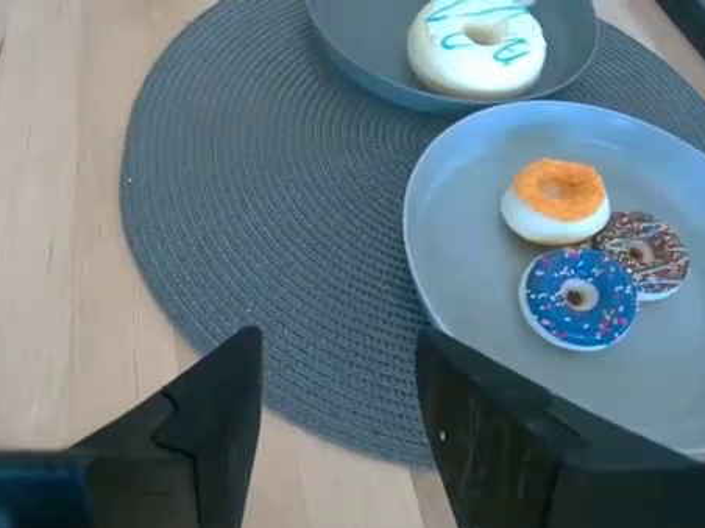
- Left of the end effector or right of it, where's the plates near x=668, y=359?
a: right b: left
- a
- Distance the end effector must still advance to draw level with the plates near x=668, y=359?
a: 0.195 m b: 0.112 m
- b
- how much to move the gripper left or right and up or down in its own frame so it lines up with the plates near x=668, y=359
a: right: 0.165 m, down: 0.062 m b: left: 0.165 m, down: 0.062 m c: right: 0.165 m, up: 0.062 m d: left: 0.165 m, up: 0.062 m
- a
